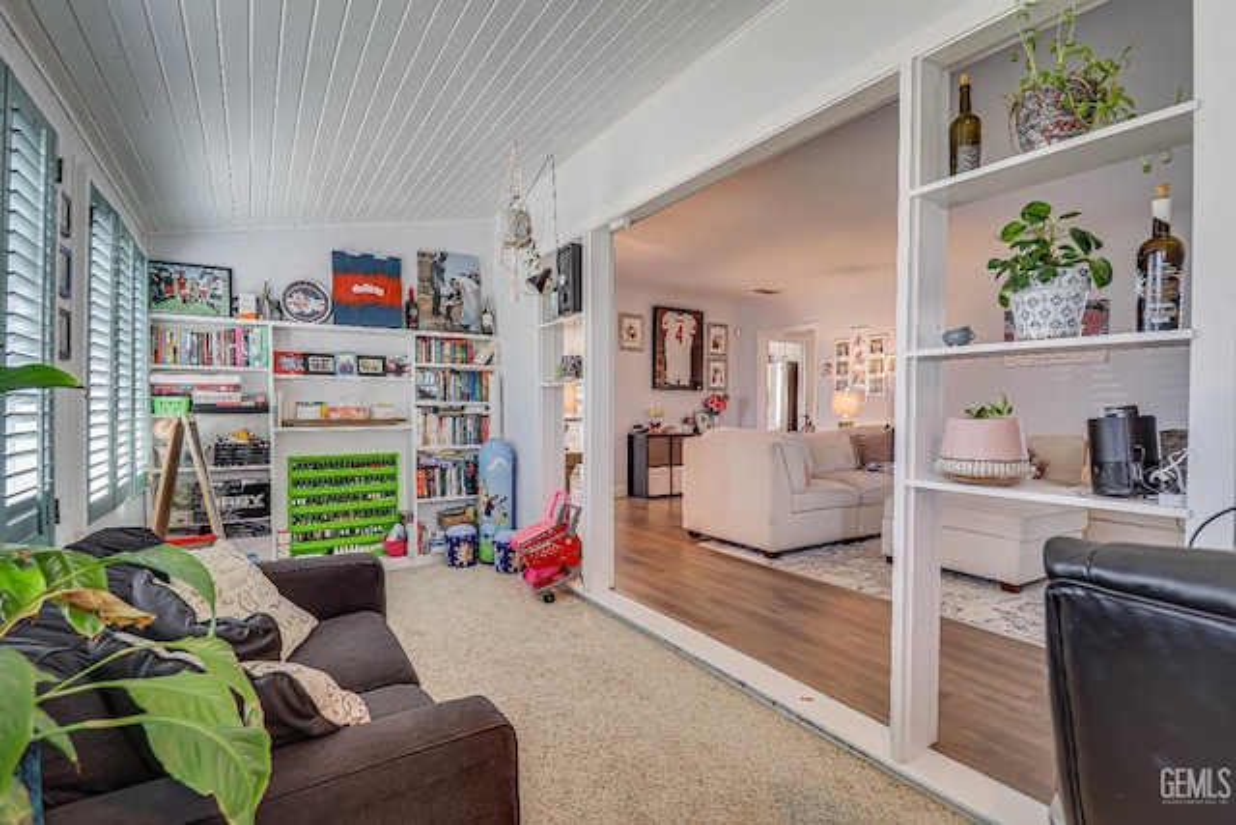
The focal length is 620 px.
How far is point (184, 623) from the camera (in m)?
1.398
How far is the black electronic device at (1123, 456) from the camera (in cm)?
147.2
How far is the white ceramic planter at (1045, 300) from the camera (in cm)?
159.1
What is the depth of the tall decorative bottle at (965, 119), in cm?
179.1
